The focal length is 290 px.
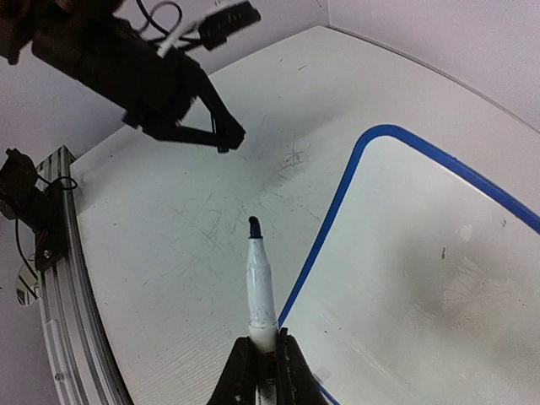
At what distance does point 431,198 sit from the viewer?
0.126m

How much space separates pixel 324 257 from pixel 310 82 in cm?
42.1

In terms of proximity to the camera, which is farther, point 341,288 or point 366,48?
point 366,48

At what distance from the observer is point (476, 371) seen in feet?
0.369

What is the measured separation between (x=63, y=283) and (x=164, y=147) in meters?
0.284

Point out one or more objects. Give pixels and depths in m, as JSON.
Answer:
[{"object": "white marker", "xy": [261, 282], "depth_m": 0.091}]

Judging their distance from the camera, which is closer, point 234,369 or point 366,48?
point 234,369

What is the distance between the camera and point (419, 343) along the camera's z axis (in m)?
0.141

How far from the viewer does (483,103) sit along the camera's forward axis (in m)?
0.397

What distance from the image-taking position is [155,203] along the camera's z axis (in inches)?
16.23

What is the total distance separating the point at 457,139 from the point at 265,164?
11.64 inches

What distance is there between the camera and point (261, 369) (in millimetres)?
85

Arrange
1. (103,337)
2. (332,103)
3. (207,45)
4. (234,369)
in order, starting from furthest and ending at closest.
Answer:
(332,103) > (103,337) > (207,45) > (234,369)

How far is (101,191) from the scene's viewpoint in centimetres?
46.1

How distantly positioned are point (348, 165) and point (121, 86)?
0.566 feet

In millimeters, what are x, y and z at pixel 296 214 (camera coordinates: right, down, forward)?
(40, 14, 351)

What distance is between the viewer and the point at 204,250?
34.8 cm

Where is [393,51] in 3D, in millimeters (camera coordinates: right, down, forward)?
(298, -347, 562)
